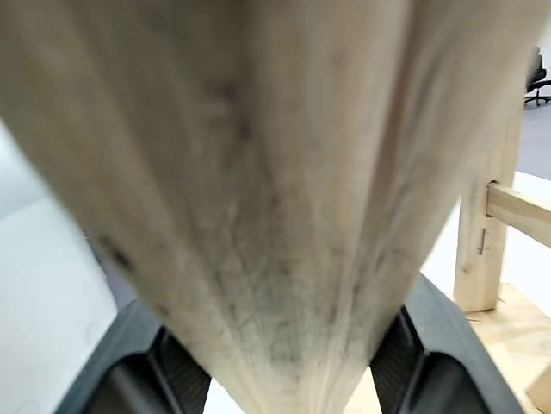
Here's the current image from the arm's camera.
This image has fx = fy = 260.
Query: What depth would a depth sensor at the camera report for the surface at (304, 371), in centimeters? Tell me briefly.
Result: That's 6.5 centimeters.
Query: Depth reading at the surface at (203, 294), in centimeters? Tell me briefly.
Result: I'd say 5.3 centimeters.
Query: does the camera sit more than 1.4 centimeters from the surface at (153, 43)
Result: yep
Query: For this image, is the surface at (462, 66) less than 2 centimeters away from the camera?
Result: nope
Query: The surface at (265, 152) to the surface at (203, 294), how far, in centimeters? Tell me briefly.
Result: About 3.1 centimeters apart.
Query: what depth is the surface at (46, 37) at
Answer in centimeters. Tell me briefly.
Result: The camera is 3.2 centimeters from the surface at (46, 37).
